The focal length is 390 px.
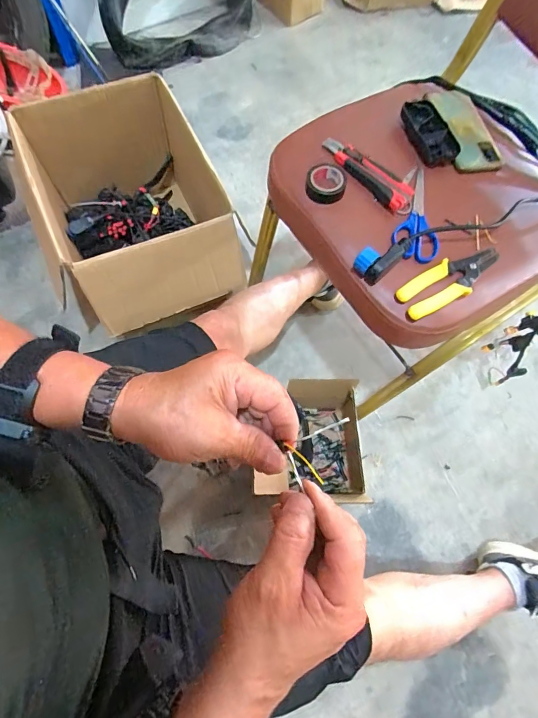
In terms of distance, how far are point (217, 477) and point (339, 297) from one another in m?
0.493

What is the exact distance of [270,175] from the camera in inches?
22.73

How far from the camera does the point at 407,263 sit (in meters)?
0.508

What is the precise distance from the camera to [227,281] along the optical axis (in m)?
0.750

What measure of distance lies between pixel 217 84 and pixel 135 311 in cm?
92.9

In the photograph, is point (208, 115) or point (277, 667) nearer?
point (277, 667)

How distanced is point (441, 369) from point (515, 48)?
1191 millimetres

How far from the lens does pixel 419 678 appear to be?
0.712m

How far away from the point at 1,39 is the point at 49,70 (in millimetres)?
120

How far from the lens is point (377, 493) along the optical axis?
82.7 centimetres

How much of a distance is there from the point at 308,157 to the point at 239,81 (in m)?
0.897

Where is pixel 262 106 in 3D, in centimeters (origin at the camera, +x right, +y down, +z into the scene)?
(-1.9, -78.0, 120.8)

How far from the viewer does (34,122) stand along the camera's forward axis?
2.563 ft

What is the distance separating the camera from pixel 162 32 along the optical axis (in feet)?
4.394

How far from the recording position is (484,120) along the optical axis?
594 millimetres

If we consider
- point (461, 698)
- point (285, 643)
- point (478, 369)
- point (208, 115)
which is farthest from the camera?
point (208, 115)

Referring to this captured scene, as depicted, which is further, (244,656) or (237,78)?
(237,78)

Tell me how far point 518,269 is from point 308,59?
116.3 centimetres

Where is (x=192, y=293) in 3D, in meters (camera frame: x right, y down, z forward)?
(-0.143, -0.122, 0.734)

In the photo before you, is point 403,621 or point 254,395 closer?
point 254,395

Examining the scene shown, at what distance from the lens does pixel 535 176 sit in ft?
1.936

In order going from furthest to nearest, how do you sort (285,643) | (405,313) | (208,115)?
(208,115) > (405,313) > (285,643)

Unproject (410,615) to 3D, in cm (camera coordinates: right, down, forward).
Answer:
(19.8, 35.9, 54.7)
